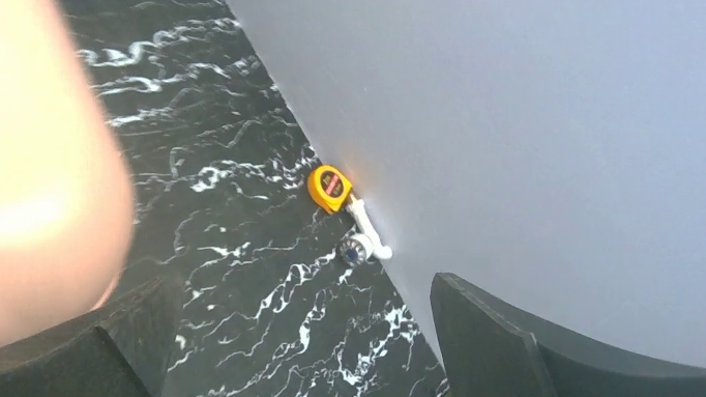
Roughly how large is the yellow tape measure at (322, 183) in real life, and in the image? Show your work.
Physical size ≈ 5.6 cm
Edges: (311, 174), (344, 200)
Size in pixels = √((344 − 311)² + (200 − 174)²) = 42 px
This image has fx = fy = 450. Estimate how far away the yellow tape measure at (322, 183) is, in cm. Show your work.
Depth = focal length × physical size / size in pixels = 450 × 5.6 / 42 = 60.0 cm
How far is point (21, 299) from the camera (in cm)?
20.3
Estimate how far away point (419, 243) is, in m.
0.60
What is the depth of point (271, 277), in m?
0.54
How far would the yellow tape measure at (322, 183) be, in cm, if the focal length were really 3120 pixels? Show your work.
Depth = focal length × physical size / size in pixels = 3120 × 5.6 / 42 = 416.0 cm
